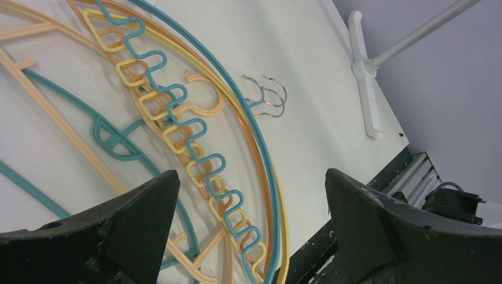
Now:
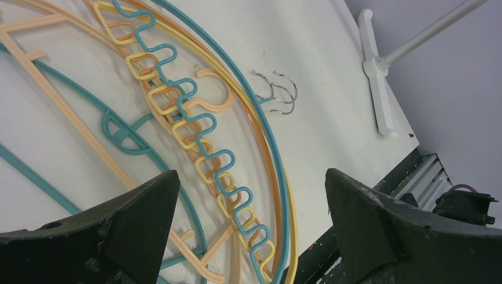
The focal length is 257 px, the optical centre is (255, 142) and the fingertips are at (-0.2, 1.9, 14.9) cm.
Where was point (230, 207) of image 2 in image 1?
[222, 210]
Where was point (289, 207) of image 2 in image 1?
[280, 208]
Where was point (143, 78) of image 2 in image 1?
[133, 84]
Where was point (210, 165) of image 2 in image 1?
[201, 169]
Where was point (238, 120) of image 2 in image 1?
[229, 124]
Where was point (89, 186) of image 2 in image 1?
[80, 193]
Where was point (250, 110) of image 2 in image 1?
[240, 113]
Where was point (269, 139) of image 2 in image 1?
[260, 142]
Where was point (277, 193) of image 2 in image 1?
[268, 195]
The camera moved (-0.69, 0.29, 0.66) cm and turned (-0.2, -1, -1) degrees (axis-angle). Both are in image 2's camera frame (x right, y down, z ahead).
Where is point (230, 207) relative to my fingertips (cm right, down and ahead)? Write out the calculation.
In image 1: (222, 210)
Lens distortion: small
With the camera's turn undone = (222, 210) rotated by (0.2, 1, 1) degrees = (225, 208)
Disparity in x = 225 - 230 = -5 px, too small to triangulate
Depth by eye ~ 29.9 cm
Right of the camera = (x - centre x) * depth / focal length = (230 - 255) * 29.9 / 257 = -2.9 cm
Down from the camera = (y - centre y) * depth / focal length = (207 - 142) * 29.9 / 257 = 7.6 cm
Offset = (right, down, depth) - fingertips = (-2.9, 7.6, 29.9) - (-0.2, 1.9, 14.9) = (-2.7, 5.7, 15.0) cm
Would the fingertips close on that exact spot? no
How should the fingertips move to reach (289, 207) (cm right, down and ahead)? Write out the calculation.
In image 1: (280, 208)
Lens distortion: small
With the camera's turn undone = (280, 208) rotated by (0.2, 1, 1) degrees = (283, 208)
Disparity in x = 283 - 289 = -6 px, too small to triangulate
Depth by eye ~ 34.5 cm
Right of the camera = (x - centre x) * depth / focal length = (289 - 255) * 34.5 / 257 = 4.6 cm
Down from the camera = (y - centre y) * depth / focal length = (207 - 142) * 34.5 / 257 = 8.7 cm
Offset = (right, down, depth) - fingertips = (4.6, 8.7, 34.5) - (-0.2, 1.9, 14.9) = (4.8, 6.8, 19.6) cm
Would the fingertips close on that exact spot? no
